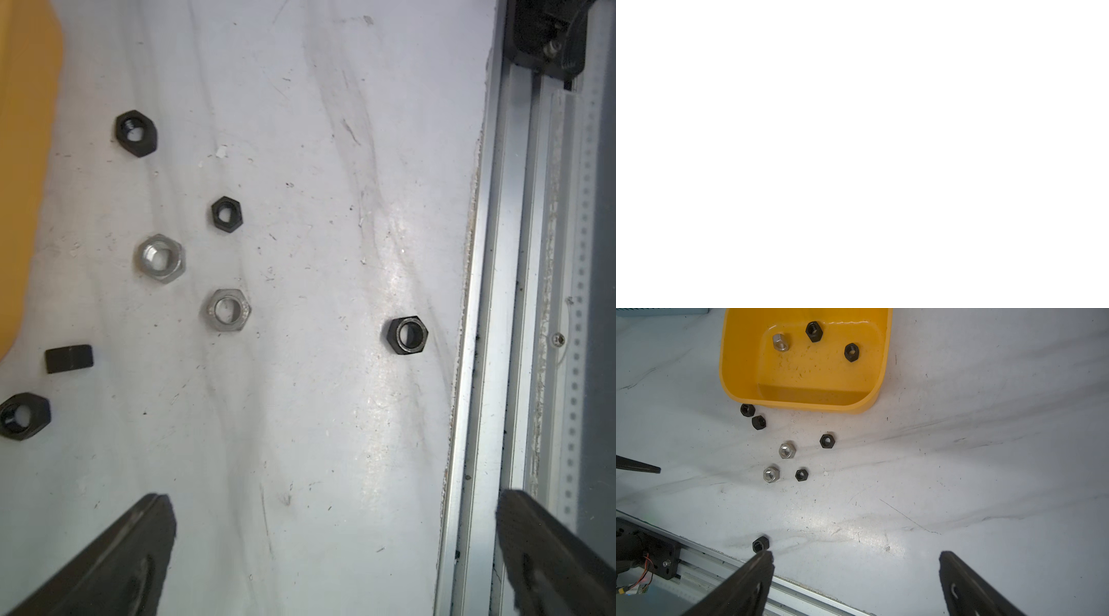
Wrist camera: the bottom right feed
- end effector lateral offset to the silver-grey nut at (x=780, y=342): left 5.0in
